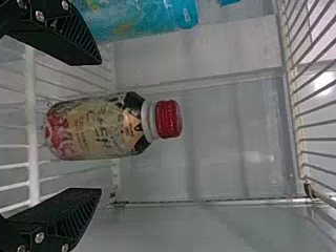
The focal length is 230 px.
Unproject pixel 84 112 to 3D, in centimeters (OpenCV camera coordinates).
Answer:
(-7.7, -1.2, 21.7)

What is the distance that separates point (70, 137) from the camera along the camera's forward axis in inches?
8.60

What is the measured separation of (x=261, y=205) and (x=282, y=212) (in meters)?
0.039

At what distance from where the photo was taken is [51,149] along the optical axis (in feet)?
0.760

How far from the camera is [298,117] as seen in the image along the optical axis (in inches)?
11.82

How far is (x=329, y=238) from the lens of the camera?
18.0 cm

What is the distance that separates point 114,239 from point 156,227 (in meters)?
0.046

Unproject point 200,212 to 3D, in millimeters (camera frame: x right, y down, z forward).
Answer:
(42, 110, 287)

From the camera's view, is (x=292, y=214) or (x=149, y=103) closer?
(x=149, y=103)

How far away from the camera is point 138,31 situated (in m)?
0.232

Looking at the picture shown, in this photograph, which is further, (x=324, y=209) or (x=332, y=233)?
(x=324, y=209)

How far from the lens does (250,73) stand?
0.337 m

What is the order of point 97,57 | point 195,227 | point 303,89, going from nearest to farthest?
point 97,57 → point 195,227 → point 303,89

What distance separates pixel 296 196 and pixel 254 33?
0.244 meters

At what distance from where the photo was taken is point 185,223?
25.4 centimetres

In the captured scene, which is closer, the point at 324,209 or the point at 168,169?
the point at 324,209

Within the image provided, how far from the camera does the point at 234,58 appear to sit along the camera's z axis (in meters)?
0.342

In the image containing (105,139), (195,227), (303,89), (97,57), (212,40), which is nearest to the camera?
(97,57)

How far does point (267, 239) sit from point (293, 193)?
0.479ft

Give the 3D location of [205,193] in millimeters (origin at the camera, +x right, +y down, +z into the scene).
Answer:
(57, 104, 347)

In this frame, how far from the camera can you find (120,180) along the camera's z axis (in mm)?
374

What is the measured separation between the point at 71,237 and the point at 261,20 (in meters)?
0.360

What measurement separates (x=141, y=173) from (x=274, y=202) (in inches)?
7.95
